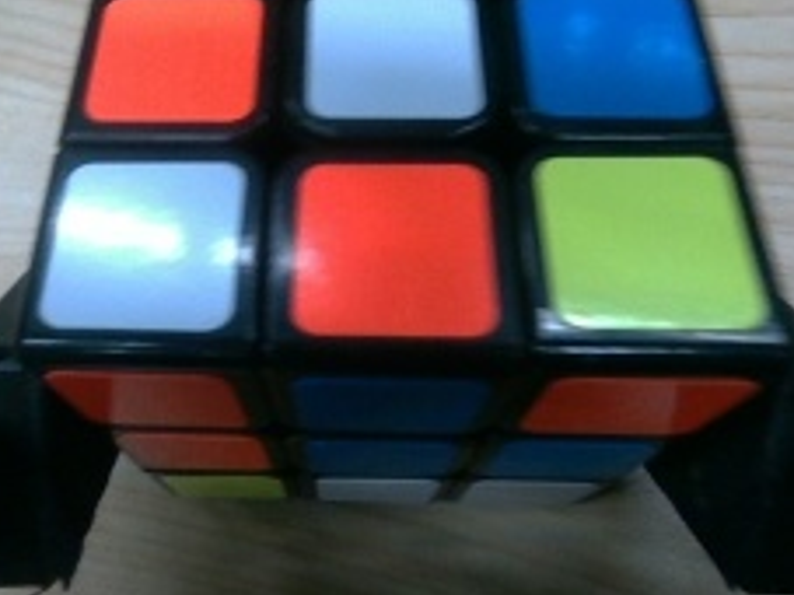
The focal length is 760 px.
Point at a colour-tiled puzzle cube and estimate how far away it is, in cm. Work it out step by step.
Position in the image: (403, 274)
Endpoints: (51, 186), (743, 174)
Size in pixels = √((743 - 51)² + (186 - 174)²) = 692 px
Physical size ≈ 5.3 cm
Depth = focal length × physical size / size in pixels = 760 × 5.3 / 692 = 5.8 cm
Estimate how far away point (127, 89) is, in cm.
6.2
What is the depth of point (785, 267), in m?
0.115
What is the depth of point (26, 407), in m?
0.061
